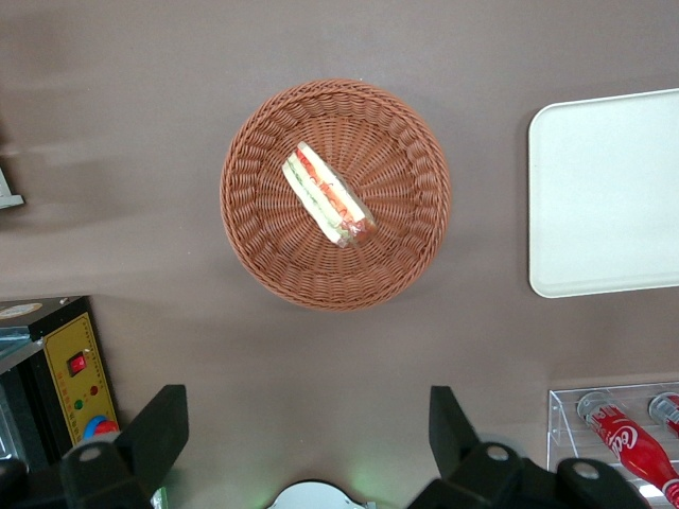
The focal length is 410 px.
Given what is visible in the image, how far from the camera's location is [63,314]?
571 mm

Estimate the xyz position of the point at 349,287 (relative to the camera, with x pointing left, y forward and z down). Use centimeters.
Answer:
(-1.0, 57.4, 3.9)

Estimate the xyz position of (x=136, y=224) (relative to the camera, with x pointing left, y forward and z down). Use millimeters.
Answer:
(299, 595, -52)

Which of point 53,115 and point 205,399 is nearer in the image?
point 53,115

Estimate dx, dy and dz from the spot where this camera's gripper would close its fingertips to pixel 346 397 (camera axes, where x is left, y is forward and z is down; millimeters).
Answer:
(-19, 490, 166)

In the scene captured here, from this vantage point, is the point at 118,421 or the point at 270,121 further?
the point at 118,421

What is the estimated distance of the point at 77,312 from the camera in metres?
0.602

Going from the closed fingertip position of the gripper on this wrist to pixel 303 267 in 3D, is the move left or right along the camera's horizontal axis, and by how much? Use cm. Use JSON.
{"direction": "left", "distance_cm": 4.2}

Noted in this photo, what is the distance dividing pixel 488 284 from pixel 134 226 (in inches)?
20.55

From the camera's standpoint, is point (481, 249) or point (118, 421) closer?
point (481, 249)

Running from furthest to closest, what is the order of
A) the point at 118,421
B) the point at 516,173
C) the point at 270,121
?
1. the point at 118,421
2. the point at 516,173
3. the point at 270,121

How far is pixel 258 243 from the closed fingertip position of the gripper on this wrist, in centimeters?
42.1

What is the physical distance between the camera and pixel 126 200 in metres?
0.586

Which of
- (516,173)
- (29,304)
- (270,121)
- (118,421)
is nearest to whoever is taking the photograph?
(270,121)

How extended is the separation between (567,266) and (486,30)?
337mm

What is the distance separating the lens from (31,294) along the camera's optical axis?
2.069 feet

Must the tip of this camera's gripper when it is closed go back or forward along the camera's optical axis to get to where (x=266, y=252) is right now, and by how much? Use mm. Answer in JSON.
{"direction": "forward", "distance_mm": 406}

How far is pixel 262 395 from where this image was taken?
660 mm

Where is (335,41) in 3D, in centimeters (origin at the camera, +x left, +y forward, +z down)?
(0.8, 52.3, -27.9)

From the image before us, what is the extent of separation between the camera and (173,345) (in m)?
0.643

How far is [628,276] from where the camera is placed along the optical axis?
1.916 feet

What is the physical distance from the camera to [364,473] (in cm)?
69.0

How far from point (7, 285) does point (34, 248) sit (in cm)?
8.0

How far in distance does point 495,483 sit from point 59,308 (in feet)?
2.105

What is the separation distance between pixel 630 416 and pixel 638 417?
1.3cm

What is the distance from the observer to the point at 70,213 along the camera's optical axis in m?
0.595

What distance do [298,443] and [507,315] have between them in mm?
394
